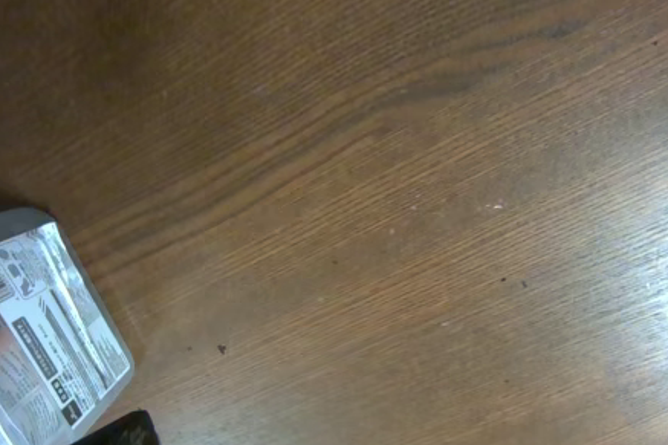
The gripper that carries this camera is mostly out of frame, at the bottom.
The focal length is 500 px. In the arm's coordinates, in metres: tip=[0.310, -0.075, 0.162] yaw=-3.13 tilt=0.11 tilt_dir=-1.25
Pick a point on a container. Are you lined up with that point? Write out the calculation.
Container: pixel (22, 358)
Where the gripper would land: (409, 218)
Offset right in the picture ≈ -0.163 m
Offset up in the picture ≈ -0.044 m
Picture right, in the arm's axes = (cos(yaw), sin(yaw)) = (cos(-3.13), sin(-3.13)) = (-1.000, -0.012)
Picture up, in the arm's axes = (-sin(yaw), cos(yaw)) = (0.012, -1.000)
Move = offset right × picture right + offset up × picture up = -0.163 × (-1.000, -0.012) + (-0.044) × (0.012, -1.000) = (0.162, 0.046) m
New position = tip + move = (0.310, -0.075) + (0.162, 0.046) = (0.472, -0.029) m
Length of the move = √(0.162² + 0.046²) = 0.168 m
Lined up (within 0.02 m)? 0.168 ≥ 0.02, so no
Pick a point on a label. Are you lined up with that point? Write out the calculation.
Label: pixel (28, 274)
Where the gripper would land: (409, 218)
Offset right in the picture ≈ -0.178 m
Offset up in the picture ≈ -0.018 m
Picture right, in the arm's axes = (cos(yaw), sin(yaw)) = (cos(-3.13), sin(-3.13)) = (-1.000, -0.012)
Picture up, in the arm's axes = (-sin(yaw), cos(yaw)) = (0.012, -1.000)
Move = offset right × picture right + offset up × picture up = -0.178 × (-1.000, -0.012) + (-0.018) × (0.012, -1.000) = (0.178, 0.020) m
New position = tip + move = (0.310, -0.075) + (0.178, 0.020) = (0.488, -0.055) m
Length of the move = √(0.178² + 0.020²) = 0.179 m
Lined up (within 0.02 m)? 0.179 ≥ 0.02, so no
